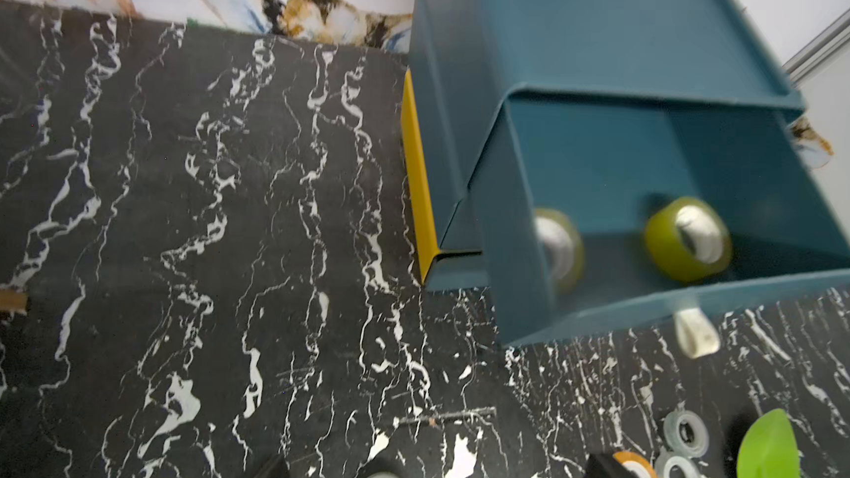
Relative to the camera, the yellow-green tape roll seen at (x=685, y=234) sits at a depth of twenty-two centimetres.
Measured across, the yellow-green tape roll seen at (x=685, y=234) comes to five centimetres.
